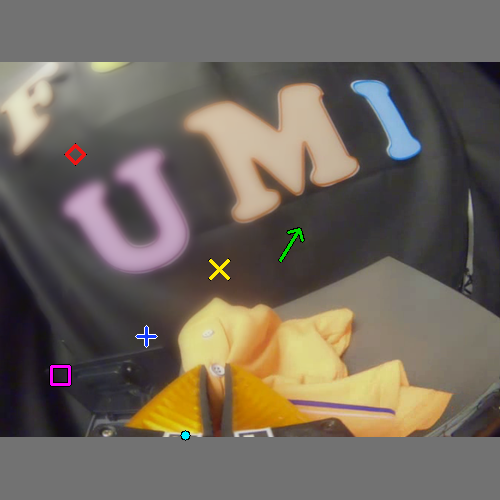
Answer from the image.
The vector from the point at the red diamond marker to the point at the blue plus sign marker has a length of 0.623 meters.
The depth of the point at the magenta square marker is 0.349 meters.
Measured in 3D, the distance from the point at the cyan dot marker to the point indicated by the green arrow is 0.548 meters.
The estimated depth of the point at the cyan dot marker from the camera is 0.056 meters.
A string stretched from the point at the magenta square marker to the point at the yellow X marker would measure 0.493 meters.
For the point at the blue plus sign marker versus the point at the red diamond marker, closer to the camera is the point at the red diamond marker.
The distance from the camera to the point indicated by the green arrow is 0.571 meters.
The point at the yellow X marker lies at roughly 0.590 meters from the camera.
